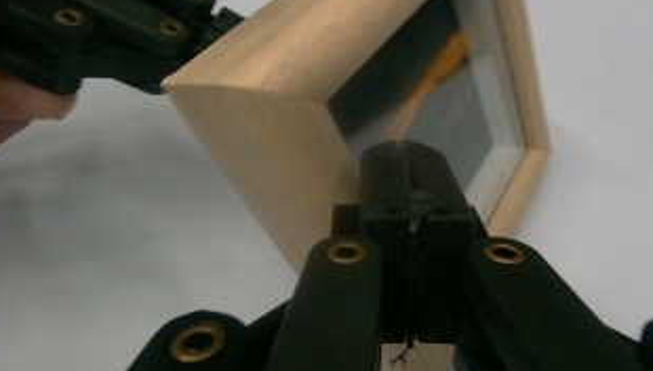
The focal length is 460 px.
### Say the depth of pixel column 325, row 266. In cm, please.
Approx. 6.8cm.

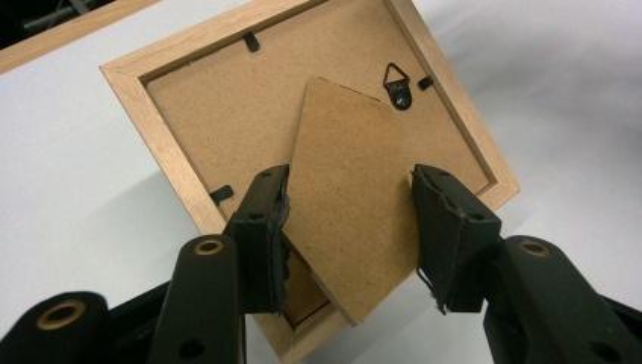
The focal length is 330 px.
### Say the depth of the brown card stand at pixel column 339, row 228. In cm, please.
Approx. 8.4cm.

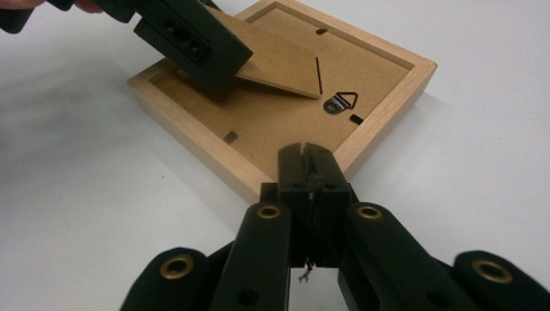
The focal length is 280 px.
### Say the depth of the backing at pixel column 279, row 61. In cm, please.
Approx. 14.4cm.

